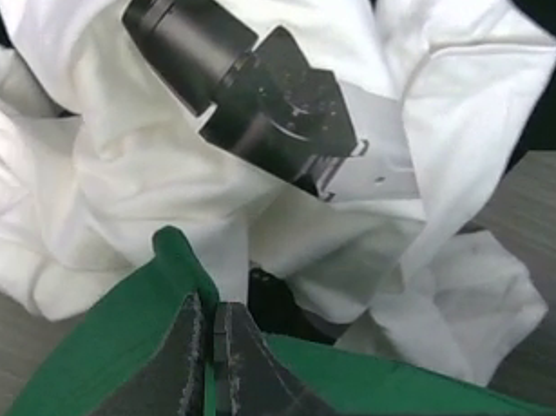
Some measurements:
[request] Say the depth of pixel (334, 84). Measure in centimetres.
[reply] ~26.1 cm
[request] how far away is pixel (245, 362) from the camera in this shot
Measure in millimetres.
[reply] ~107 mm
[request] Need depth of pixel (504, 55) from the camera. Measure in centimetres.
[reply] ~31.3 cm
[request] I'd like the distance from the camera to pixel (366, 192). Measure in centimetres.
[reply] ~27.8 cm
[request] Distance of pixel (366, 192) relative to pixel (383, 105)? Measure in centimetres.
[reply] ~3.4 cm
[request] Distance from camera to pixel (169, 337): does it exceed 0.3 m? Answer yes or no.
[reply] no
